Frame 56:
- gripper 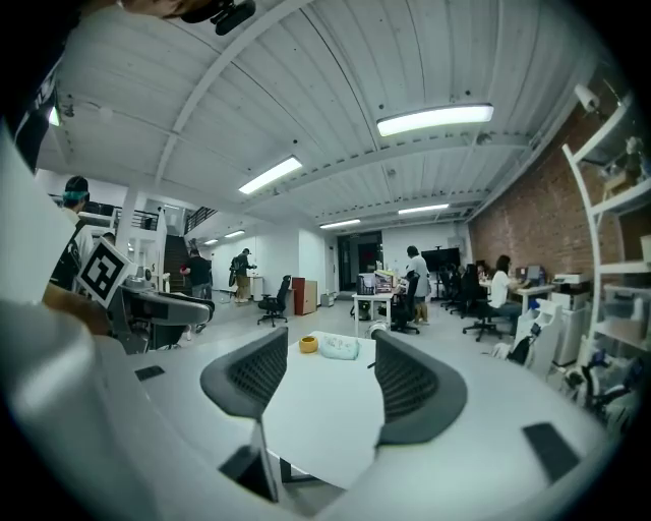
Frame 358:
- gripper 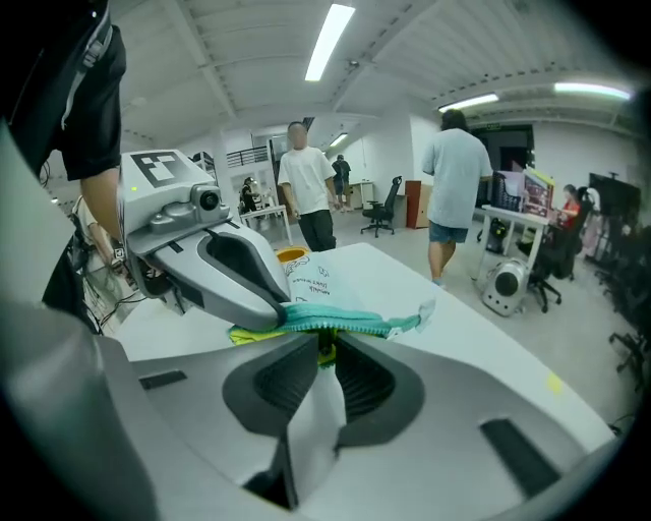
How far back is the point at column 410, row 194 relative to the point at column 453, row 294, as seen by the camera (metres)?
1.69 metres

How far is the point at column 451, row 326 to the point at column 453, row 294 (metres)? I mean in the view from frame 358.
1.44 metres

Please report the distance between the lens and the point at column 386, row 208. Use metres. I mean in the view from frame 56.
3.83 metres

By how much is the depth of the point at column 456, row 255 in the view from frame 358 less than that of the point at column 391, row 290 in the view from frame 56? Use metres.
0.54 metres

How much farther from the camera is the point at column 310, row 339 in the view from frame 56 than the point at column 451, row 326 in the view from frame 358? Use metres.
0.57 metres

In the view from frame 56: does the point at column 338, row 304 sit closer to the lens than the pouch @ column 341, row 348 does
no

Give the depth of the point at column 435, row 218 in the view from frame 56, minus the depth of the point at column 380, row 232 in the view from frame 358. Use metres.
1.09 metres

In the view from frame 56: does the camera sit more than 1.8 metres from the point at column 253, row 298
yes

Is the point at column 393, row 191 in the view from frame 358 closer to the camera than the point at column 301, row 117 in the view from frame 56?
no

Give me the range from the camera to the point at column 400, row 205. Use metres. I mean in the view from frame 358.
2.99 metres

